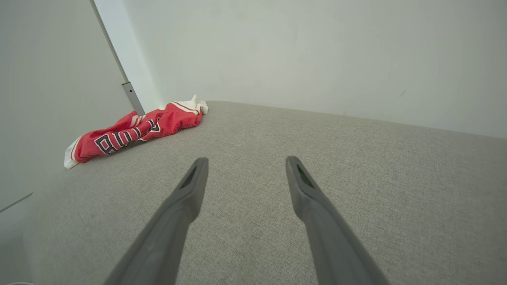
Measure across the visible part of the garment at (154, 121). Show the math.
Actual size ~ 30.6 cm
Edge pixels: (65, 152), (206, 104)
Apparent size = sqrt((206 - 65)**2 + (152 - 104)**2) = 149 px
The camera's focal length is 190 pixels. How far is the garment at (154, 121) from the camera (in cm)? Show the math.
Depth = focal length * actual size / apparent size = 190 * 30.6 / 149 = 39.0 cm
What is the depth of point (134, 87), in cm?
101.8
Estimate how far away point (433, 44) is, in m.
0.355
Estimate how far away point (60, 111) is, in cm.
79.5
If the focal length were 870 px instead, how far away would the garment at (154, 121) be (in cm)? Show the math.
Depth = focal length * actual size / apparent size = 870 * 30.6 / 149 = 178.7 cm
